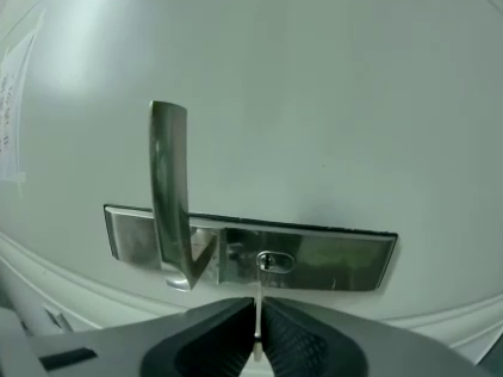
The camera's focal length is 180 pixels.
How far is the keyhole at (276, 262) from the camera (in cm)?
18.0
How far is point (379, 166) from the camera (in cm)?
14.7
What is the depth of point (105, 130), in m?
0.153
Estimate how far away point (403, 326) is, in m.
0.200
